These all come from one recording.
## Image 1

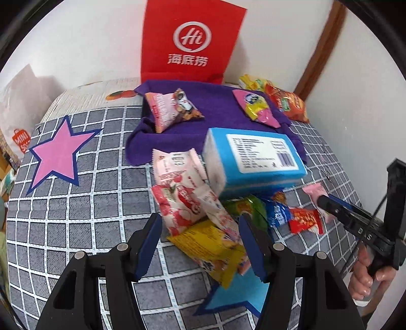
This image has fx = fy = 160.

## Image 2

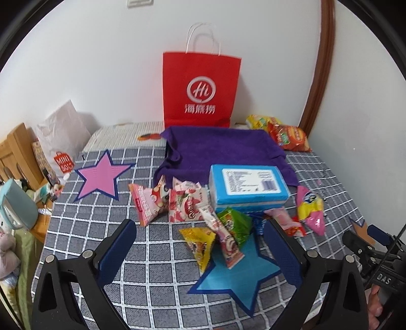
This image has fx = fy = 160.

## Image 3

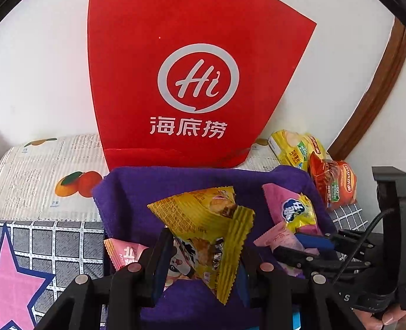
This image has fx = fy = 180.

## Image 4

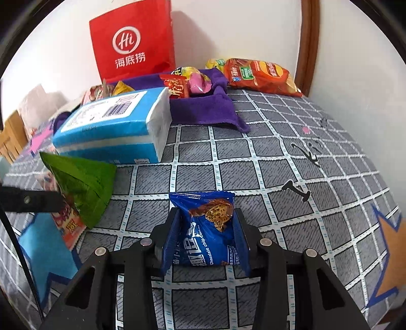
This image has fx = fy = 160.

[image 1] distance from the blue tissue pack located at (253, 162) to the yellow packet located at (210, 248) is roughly 4.7 inches
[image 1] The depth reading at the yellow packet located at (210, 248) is 5.2 inches.
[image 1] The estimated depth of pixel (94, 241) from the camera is 5.8 inches.
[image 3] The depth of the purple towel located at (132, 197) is 8.6 inches.
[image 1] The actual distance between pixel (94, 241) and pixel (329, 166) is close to 22.1 inches.
